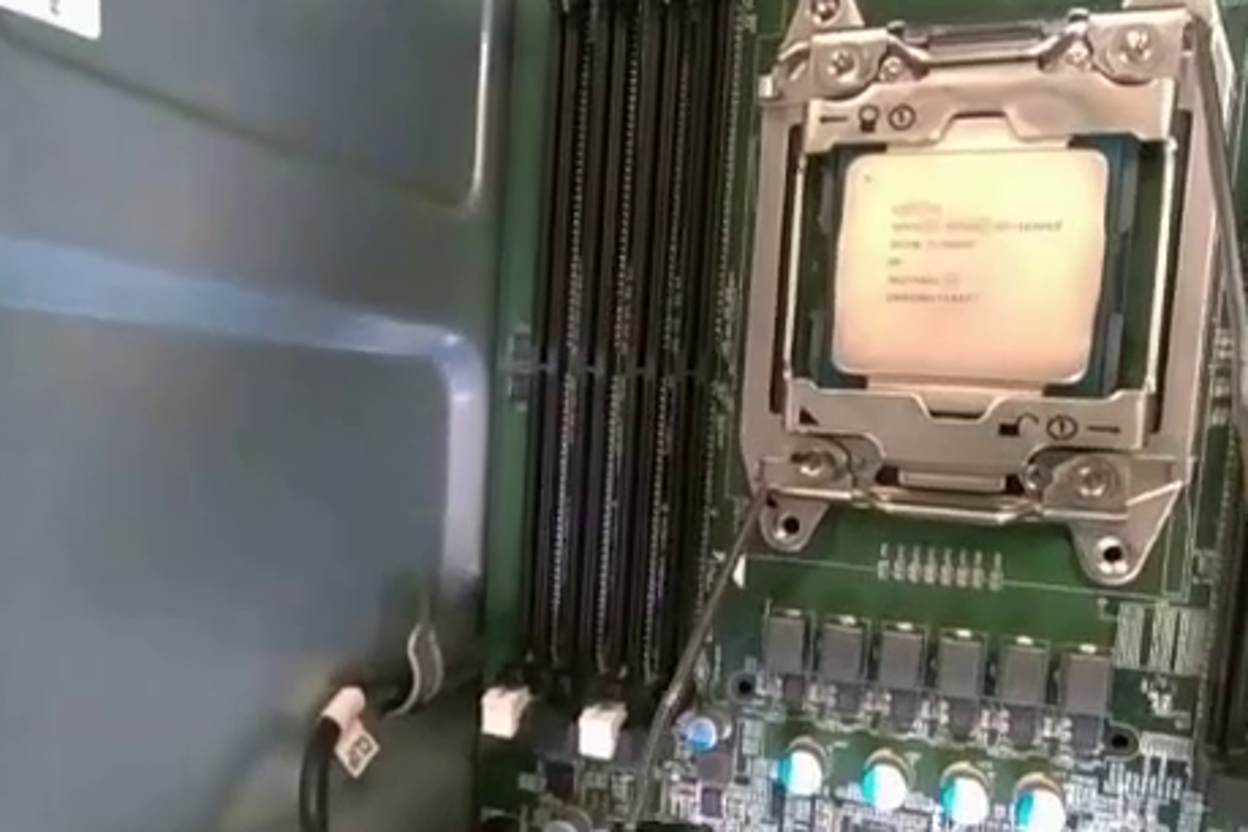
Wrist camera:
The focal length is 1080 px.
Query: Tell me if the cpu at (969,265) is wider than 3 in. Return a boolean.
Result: False
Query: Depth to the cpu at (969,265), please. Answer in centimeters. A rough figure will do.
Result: 18
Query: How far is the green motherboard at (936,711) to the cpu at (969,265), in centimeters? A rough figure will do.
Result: 8
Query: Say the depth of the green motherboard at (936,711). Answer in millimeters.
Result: 193
